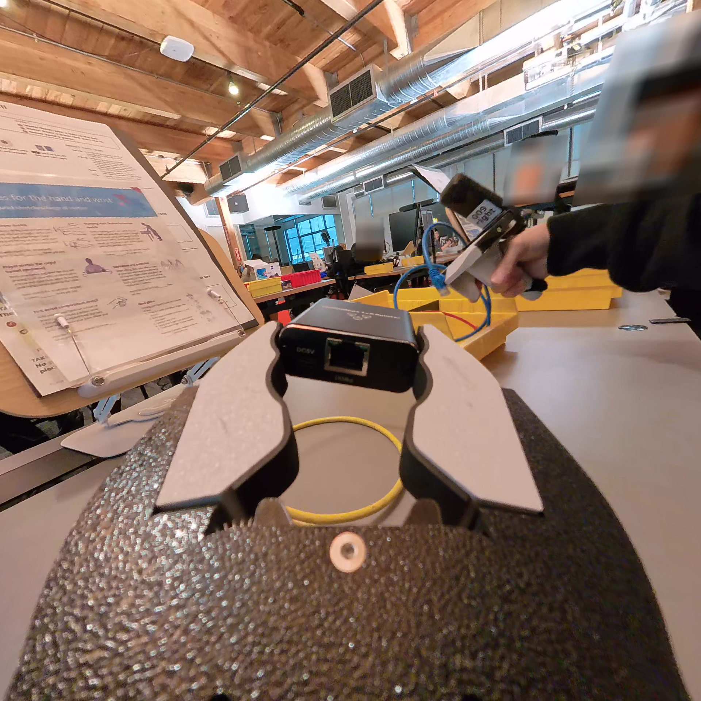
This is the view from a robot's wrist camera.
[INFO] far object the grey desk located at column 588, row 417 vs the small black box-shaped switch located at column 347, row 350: grey desk
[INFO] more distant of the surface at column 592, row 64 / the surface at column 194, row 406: surface at column 592, row 64
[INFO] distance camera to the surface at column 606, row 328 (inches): 20.0
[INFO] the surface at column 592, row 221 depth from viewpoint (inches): 13.9
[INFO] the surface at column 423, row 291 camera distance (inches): 24.5
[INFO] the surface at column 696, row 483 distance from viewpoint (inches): 7.9
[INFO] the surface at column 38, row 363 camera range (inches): 12.0
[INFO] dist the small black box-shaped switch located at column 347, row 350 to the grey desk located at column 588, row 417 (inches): 11.9
